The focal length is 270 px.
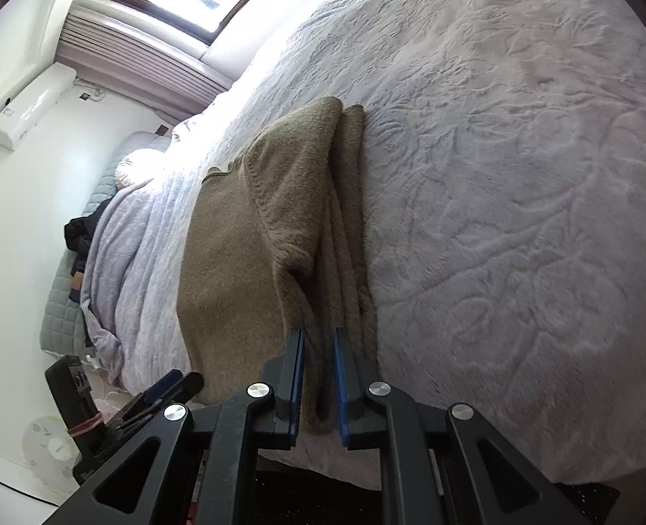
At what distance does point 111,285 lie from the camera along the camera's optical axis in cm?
83.7

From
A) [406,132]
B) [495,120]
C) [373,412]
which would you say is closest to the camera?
[373,412]

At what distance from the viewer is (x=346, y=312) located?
134mm

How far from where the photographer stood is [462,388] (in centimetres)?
8.6

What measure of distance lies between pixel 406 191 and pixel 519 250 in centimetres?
6.8

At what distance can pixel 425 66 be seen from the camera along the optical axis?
0.546 ft

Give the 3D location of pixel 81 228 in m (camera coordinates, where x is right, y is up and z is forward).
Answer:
(-1.153, 0.169, 0.921)

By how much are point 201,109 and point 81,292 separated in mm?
1816

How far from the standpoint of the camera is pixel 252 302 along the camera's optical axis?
0.159 m

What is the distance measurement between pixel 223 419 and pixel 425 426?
55 mm

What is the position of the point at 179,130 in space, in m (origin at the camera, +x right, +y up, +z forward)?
(-0.877, 0.821, 1.379)

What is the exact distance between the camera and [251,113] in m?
0.563

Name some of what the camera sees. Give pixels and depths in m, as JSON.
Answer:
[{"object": "sweater", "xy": [243, 249], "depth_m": 0.177}]

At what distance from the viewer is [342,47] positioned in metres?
0.322

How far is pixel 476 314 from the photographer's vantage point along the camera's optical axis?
92 mm

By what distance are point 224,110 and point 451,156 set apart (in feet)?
3.897

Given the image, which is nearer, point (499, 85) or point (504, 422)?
point (504, 422)

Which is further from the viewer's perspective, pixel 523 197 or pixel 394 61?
pixel 394 61
